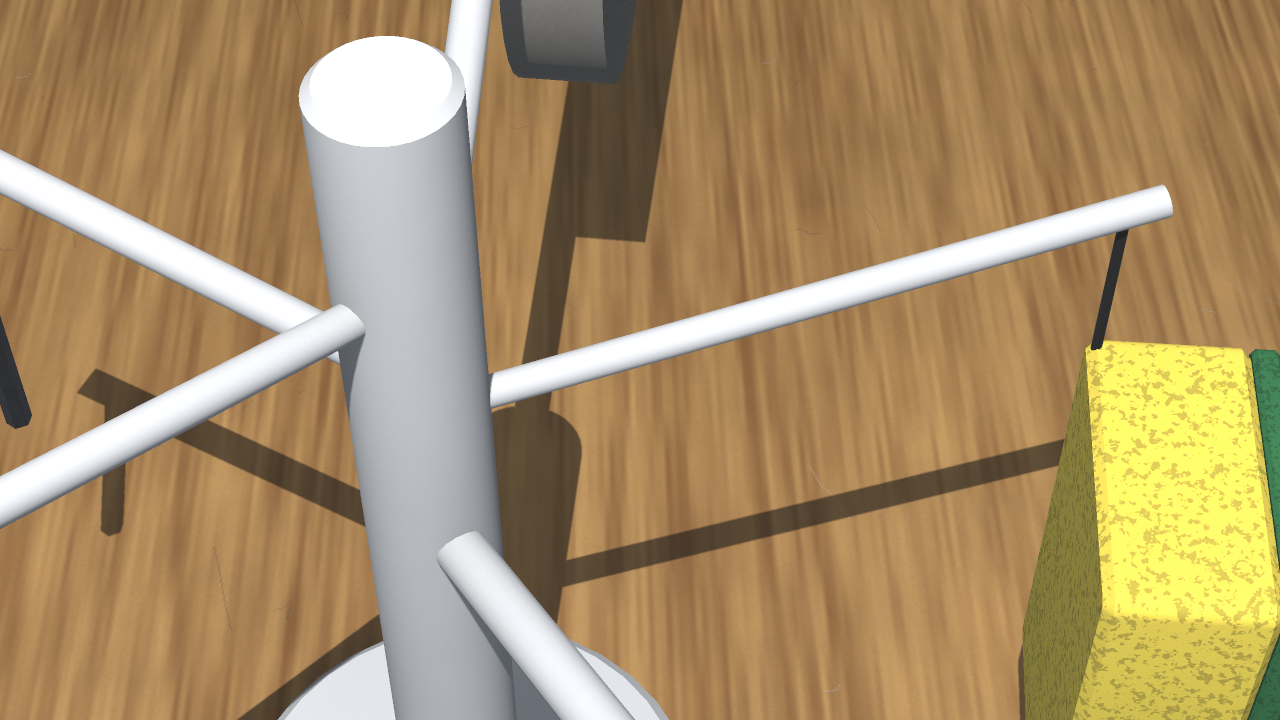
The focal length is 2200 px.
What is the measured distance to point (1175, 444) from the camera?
0.440 m

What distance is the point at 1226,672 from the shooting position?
0.426 m

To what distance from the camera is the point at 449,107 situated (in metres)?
0.361

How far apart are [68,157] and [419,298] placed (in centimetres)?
36.4

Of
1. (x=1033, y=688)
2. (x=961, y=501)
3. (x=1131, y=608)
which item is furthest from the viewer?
(x=961, y=501)

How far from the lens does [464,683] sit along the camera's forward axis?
0.473 metres

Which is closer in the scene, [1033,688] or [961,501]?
[1033,688]

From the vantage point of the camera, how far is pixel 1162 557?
42.2 centimetres

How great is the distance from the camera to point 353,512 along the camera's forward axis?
61.4 centimetres

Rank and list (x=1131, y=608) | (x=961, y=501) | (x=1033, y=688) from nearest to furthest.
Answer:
1. (x=1131, y=608)
2. (x=1033, y=688)
3. (x=961, y=501)

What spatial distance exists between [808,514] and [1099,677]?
0.188m

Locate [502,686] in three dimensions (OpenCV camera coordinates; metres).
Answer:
(-0.030, 0.072, 0.485)

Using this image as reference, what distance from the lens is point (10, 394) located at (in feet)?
1.596

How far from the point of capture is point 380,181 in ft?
1.186

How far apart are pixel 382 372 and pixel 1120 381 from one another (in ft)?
0.508

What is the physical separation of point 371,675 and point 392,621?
4.13 inches

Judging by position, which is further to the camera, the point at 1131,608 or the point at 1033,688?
the point at 1033,688

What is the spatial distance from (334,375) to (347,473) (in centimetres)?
3.8

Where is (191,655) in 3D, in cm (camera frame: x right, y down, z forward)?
(-11.9, 7.8, 58.2)

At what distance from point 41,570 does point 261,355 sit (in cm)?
25.4

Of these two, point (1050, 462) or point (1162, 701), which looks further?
point (1050, 462)

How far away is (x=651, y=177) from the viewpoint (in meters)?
0.705

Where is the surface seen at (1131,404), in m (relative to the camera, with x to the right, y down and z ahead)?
(0.100, 0.009, 0.447)
